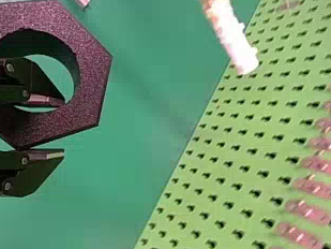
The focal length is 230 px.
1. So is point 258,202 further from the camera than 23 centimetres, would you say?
yes
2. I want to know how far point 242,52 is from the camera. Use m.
0.416 metres
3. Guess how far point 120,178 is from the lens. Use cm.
65.6 centimetres
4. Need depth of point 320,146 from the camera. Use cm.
50.2 centimetres
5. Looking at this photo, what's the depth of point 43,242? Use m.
0.584 metres
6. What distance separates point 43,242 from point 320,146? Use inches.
27.9 inches
